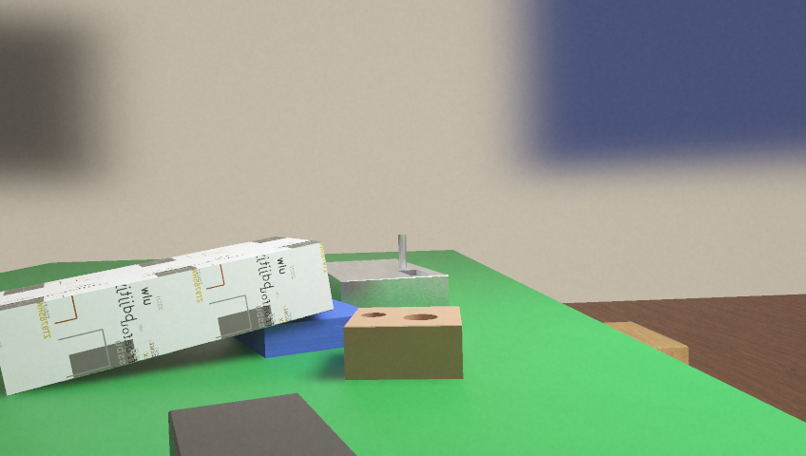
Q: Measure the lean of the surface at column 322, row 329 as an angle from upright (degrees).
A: 0
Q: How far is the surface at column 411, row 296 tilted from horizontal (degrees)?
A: 90
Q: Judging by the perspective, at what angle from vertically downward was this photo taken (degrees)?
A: 88
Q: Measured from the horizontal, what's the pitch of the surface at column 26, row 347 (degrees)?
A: 90
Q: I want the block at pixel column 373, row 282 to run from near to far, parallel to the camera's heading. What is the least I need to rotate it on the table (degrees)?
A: 15
